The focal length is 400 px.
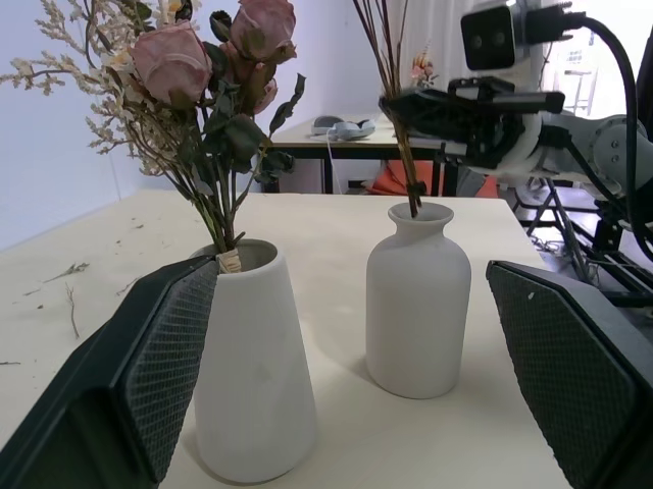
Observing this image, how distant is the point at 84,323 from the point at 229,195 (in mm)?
313

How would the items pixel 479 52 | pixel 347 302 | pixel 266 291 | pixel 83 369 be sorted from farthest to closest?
1. pixel 347 302
2. pixel 479 52
3. pixel 266 291
4. pixel 83 369

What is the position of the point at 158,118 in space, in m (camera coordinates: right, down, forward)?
(-0.085, -0.064, 0.201)

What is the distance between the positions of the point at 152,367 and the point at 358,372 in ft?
0.967

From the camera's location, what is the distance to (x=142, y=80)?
7.50 inches

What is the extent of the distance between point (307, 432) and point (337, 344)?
0.127 meters

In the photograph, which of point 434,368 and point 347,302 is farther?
point 347,302

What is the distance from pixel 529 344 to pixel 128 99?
0.200 m

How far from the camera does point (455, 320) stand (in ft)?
0.932

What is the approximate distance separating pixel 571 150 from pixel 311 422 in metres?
0.286

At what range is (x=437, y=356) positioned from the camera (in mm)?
291

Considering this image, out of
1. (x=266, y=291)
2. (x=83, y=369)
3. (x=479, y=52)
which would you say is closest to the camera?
(x=83, y=369)

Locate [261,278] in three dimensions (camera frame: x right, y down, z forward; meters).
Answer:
(-0.035, 0.018, 0.216)

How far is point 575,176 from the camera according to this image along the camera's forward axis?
336 millimetres

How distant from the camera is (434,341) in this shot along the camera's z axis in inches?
11.26

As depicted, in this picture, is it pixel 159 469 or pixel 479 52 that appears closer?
pixel 159 469

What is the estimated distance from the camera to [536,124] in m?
0.295

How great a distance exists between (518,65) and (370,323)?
0.721 ft

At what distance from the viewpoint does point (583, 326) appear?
6.7 cm

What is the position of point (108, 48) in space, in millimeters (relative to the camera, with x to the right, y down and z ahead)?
(-112, -102, 204)

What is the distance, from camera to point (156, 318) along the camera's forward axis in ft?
0.223

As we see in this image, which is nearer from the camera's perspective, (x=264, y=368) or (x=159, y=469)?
(x=159, y=469)

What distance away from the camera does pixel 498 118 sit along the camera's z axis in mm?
282
